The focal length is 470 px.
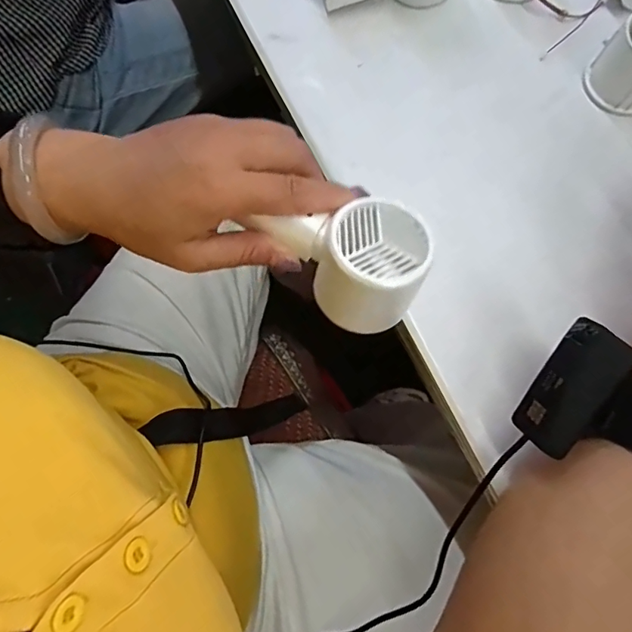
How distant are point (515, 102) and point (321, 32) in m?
0.17

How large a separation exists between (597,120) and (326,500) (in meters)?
0.38

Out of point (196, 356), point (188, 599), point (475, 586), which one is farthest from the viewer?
point (196, 356)

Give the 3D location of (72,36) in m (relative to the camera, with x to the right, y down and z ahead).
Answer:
(-0.287, -0.330, 0.530)

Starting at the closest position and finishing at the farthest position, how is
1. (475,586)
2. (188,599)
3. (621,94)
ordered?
(188,599)
(475,586)
(621,94)

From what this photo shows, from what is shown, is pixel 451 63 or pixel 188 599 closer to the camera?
pixel 188 599

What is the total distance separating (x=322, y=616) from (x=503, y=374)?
231 millimetres

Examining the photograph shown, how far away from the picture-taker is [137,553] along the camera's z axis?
209 millimetres

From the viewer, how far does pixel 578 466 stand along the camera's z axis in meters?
0.25

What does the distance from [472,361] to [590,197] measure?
15.4 centimetres

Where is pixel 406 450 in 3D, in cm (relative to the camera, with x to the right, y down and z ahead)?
(8.9, 13.0, 46.6)

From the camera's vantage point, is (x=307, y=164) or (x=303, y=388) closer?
(x=307, y=164)

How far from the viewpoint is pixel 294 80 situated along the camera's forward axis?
14.40 inches

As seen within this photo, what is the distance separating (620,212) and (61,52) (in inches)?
23.67

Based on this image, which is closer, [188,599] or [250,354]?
[188,599]

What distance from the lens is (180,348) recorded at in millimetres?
527

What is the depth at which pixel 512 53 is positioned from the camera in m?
0.35

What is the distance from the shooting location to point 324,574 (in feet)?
1.26

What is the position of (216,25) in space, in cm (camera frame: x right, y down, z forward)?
(-13.2, -38.5, 59.0)

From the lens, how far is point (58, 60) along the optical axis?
0.53 meters

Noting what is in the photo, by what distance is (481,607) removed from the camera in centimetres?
25.0

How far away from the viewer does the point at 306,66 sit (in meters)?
0.36

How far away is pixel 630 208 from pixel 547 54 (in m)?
0.14
